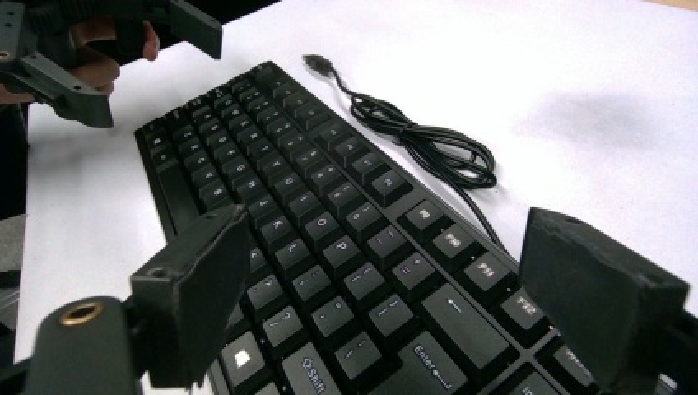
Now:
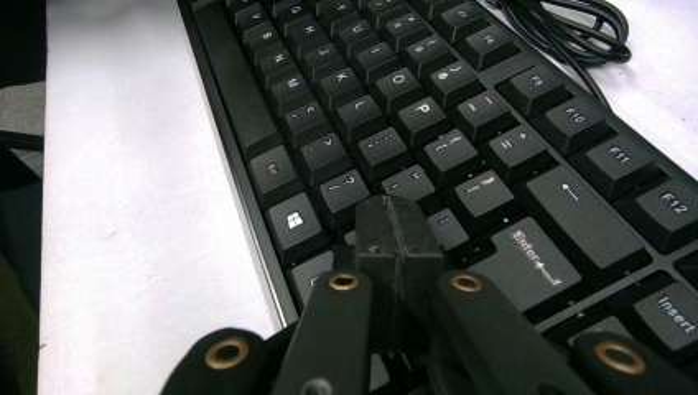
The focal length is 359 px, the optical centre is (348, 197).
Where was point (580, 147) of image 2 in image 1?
[460, 266]
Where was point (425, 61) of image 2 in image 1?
[342, 205]
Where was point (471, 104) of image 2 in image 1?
[378, 238]
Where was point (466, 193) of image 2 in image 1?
[377, 316]
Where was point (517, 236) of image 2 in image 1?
[417, 349]
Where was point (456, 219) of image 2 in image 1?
[371, 340]
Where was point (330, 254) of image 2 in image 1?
[272, 385]
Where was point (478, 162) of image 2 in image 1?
[385, 287]
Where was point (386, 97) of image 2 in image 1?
[312, 239]
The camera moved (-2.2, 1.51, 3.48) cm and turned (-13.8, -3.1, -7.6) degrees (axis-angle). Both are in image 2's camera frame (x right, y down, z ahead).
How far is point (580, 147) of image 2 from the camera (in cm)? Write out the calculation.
Match in image 1: (460, 266)
Lens distortion: small
Without the rotation = (460, 266) rotated by (13.8, 3.1, 7.6) degrees = (475, 195)
Shift in x = 475 - 580 = -105 px
Pixels from centre = 475 - 348 = 127 px
Depth = (focal length · move right - pixels from centre · move ahead) / shift = (359 · (-2.2) - 127 · 3.48) / (-105) = (-789.8 - 441.96) / (-105) = -1231.76 / (-105) = 11.7 cm
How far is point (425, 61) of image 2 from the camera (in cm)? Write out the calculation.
Match in image 1: (342, 205)
Lens distortion: small
Without the rotation = (342, 205) rotated by (13.8, 3.1, 7.6) degrees = (366, 118)
Shift in x = 366 - 425 = -59 px
Pixels from centre = 366 - 348 = 18 px
Depth = (focal length · move right - pixels from centre · move ahead) / shift = (359 · (-2.2) - 18 · 3.48) / (-59) = (-789.8 - 62.64) / (-59) = -852.44 / (-59) = 14.4 cm
